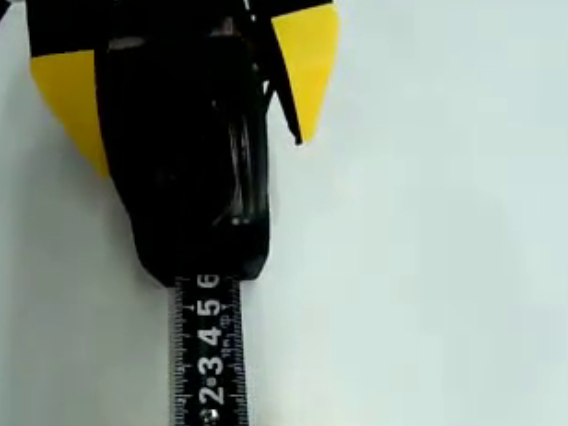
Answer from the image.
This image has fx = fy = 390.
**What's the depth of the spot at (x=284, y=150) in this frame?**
6.8 inches.

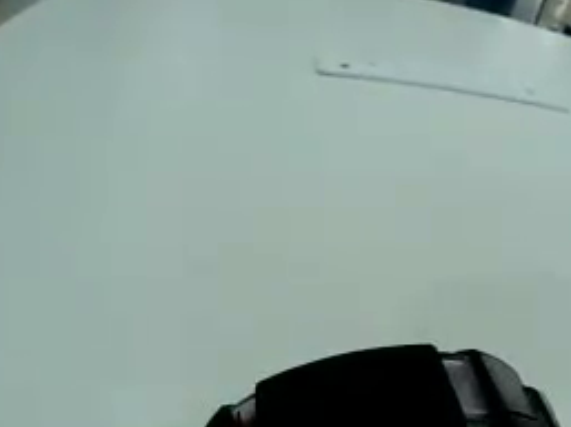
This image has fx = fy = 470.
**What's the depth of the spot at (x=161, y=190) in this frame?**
10.4 inches.

